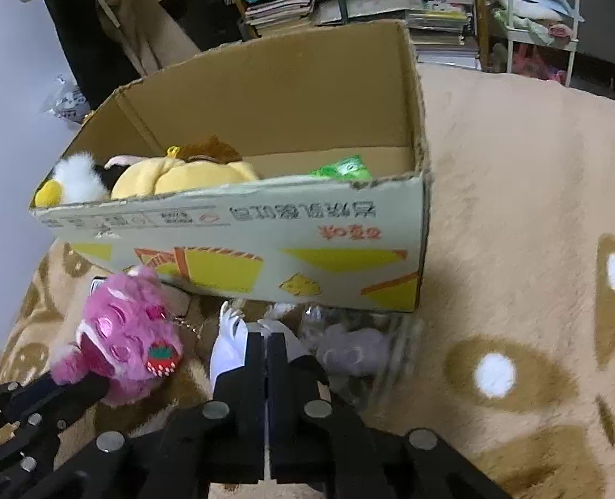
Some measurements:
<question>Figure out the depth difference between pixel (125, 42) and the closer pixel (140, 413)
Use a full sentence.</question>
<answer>Pixel (125, 42) is more remote from the camera than pixel (140, 413) by 52.8 cm.</answer>
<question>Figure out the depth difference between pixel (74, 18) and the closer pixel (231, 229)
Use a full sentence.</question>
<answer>Pixel (74, 18) is more remote from the camera than pixel (231, 229) by 43.6 cm.</answer>
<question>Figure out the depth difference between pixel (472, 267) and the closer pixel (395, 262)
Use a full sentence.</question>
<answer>Pixel (472, 267) is more remote from the camera than pixel (395, 262) by 5.5 cm.</answer>
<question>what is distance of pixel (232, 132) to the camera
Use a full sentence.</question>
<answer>From the look of it, pixel (232, 132) is 27.4 cm from the camera.</answer>
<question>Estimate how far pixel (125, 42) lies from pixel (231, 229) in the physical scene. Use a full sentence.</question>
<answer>From pixel (231, 229) to pixel (125, 42) it is 95.3 cm.</answer>
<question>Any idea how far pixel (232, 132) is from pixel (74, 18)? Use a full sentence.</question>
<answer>Pixel (74, 18) lies at a distance from pixel (232, 132) of about 81.2 cm.</answer>
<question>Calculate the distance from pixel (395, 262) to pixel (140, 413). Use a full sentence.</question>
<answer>Taking depth into account, pixel (395, 262) and pixel (140, 413) are 19.9 cm apart.</answer>
